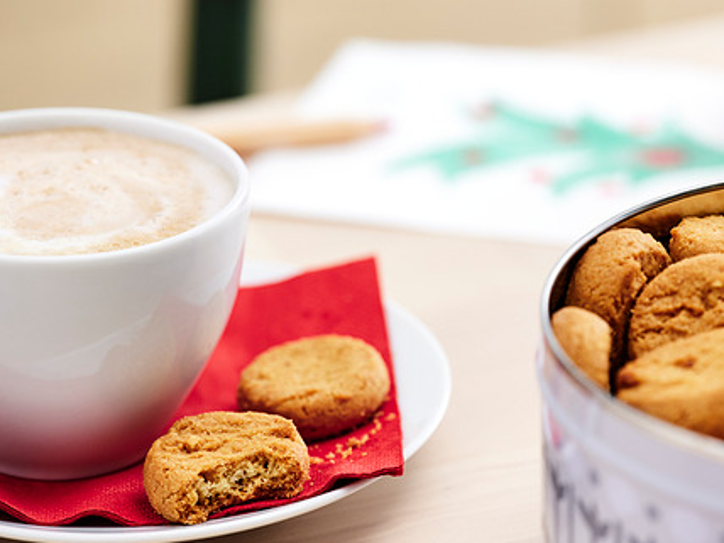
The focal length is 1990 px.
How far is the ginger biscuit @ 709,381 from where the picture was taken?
18.3 inches.

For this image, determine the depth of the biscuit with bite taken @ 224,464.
22.1 inches.

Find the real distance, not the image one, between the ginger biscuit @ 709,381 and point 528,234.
13.9 inches.

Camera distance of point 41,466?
23.2 inches.

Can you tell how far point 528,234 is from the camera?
32.1 inches.

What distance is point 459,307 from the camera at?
29.2 inches.

